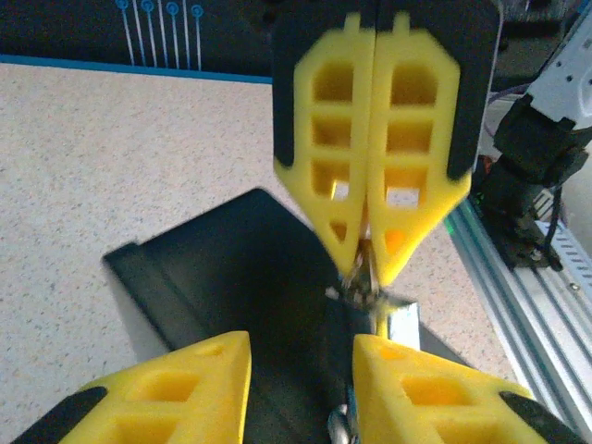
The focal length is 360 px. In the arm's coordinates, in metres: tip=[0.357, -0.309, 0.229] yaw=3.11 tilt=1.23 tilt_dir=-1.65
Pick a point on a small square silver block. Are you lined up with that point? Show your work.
Small square silver block: at (399, 326)
Spot straight below the gripper: (286, 399)
Error right in the image ≈ 0.027 m
Error up in the image ≈ 0.008 m
Image right, in the arm's axes = (cos(yaw), sin(yaw)) = (cos(3.11), sin(3.11)) = (-1.000, 0.032)
Image up, in the arm's axes = (-sin(yaw), cos(yaw)) = (-0.032, -1.000)
Move = error right × image right + error up × image up = 0.027 × (-1.000, 0.032) + 0.008 × (-0.032, -1.000) = (-0.027, -0.007) m
New position = tip + move = (0.357, -0.309) + (-0.027, -0.007) = (0.330, -0.316) m
Distance to move = √((-0.027)² + (-0.007)²) = 0.028 m
Lined up (within 0.02 m)? 0.028 ≥ 0.02, so no
